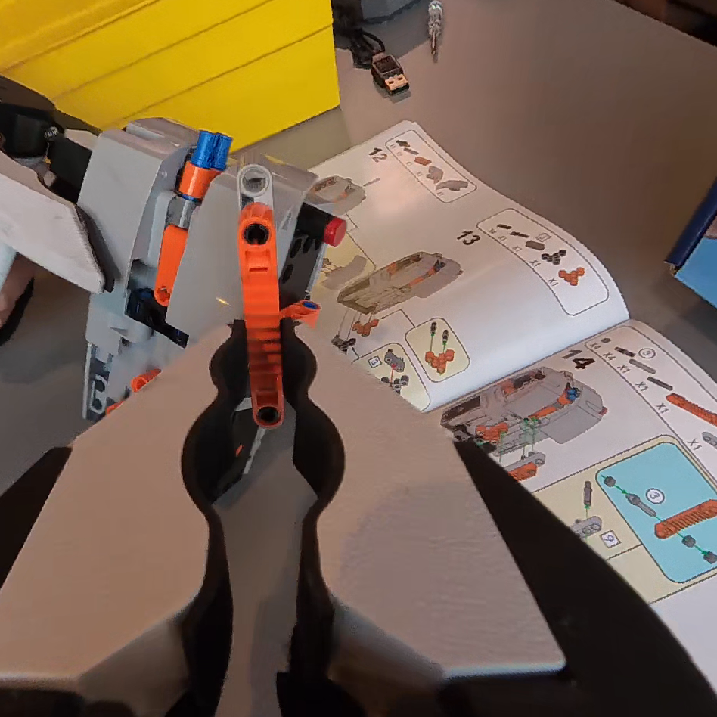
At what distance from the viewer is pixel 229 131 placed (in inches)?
14.64

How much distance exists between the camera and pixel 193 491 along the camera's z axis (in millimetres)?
85

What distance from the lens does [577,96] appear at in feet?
1.15

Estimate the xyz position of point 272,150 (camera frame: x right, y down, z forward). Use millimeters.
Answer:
(-58, -127, 378)

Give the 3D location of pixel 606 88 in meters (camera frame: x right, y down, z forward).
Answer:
(0.125, -0.141, 0.351)

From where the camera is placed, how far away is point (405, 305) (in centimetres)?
26.1

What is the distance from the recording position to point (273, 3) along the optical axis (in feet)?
1.07

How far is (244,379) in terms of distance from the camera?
0.417 feet

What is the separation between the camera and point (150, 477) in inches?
3.35

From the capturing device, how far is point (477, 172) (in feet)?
1.08

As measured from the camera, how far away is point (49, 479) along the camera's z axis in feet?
0.27
